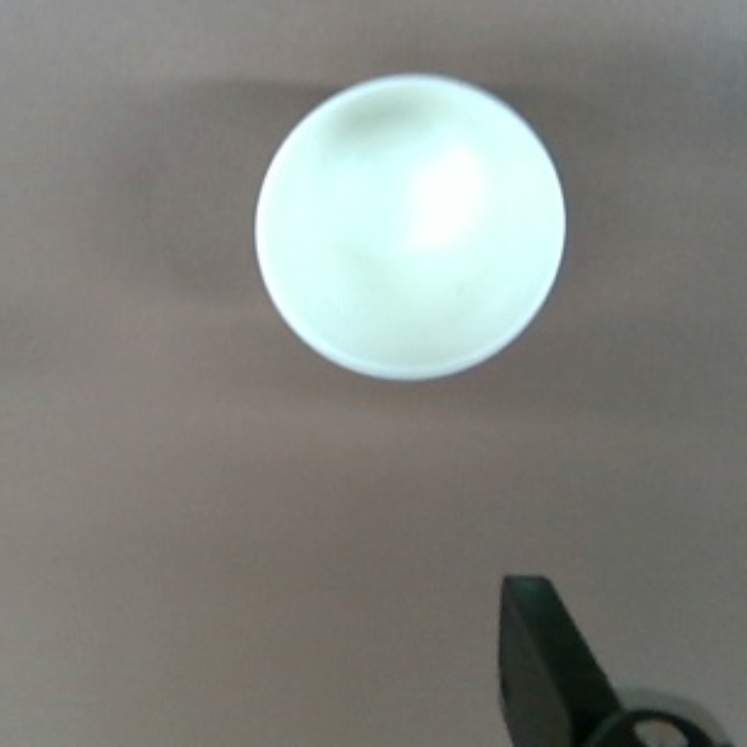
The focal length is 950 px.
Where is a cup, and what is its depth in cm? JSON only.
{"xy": [412, 224], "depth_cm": 30.6}
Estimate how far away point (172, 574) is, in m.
0.36
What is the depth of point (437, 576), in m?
0.36
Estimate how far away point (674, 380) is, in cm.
33.5
